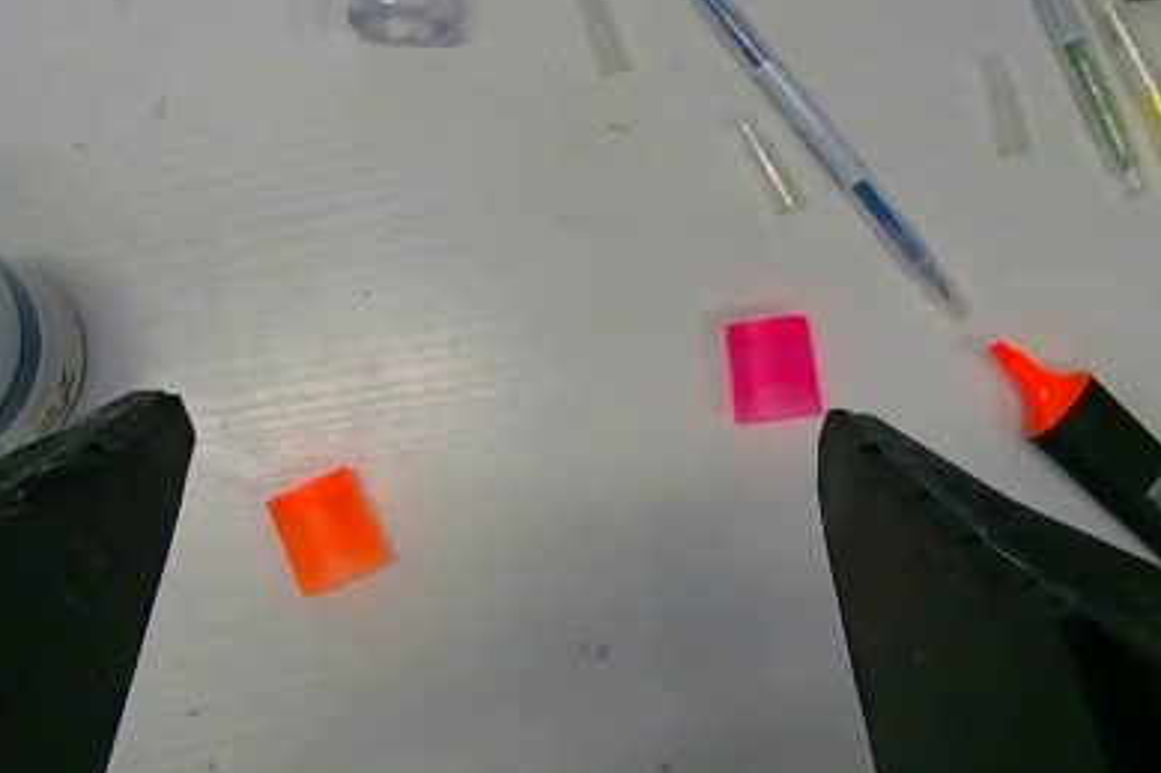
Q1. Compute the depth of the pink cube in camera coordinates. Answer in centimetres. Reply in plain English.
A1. Its depth is about 35.7 cm.

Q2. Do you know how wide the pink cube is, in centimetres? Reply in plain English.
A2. Just about 2.8 cm.

